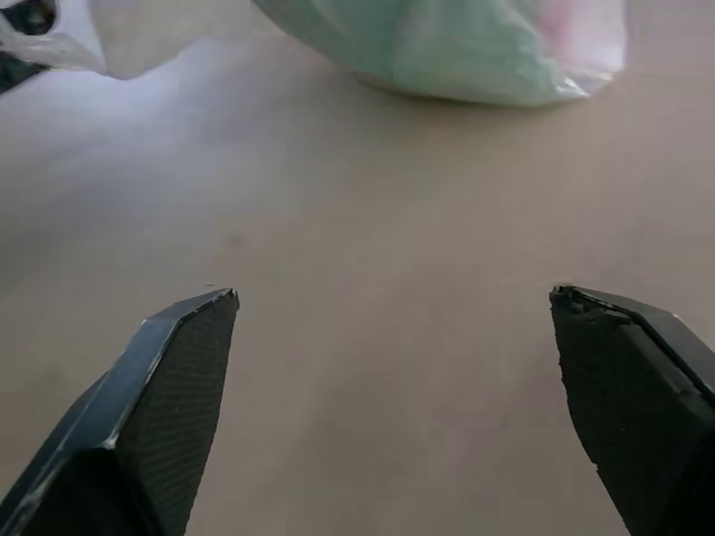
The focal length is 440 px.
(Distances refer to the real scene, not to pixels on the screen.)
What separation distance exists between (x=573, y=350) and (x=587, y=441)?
0.69 inches

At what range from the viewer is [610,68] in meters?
0.22

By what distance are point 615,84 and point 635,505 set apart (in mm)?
211

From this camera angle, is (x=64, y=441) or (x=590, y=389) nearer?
(x=64, y=441)

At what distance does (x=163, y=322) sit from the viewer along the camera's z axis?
0.07 m

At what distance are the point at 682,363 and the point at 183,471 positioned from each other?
3.06 inches

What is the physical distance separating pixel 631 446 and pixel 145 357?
0.253 ft

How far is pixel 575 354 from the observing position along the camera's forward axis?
0.288 ft

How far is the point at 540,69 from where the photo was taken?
217mm

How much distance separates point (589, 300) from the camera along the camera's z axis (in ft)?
0.28

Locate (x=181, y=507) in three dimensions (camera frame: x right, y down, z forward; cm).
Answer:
(-2.7, 3.8, 6.8)

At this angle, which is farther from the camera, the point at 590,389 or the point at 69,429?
the point at 590,389

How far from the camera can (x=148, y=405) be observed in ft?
0.20

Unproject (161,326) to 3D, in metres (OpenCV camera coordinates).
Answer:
(-0.031, 0.010, 0.072)

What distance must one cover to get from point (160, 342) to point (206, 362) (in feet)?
0.05

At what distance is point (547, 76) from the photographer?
217mm

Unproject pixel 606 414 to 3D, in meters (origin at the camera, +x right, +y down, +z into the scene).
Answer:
(0.045, 0.026, 0.078)

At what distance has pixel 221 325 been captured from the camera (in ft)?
0.30

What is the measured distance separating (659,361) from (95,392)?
82 millimetres

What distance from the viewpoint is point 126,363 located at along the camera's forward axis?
0.214 feet
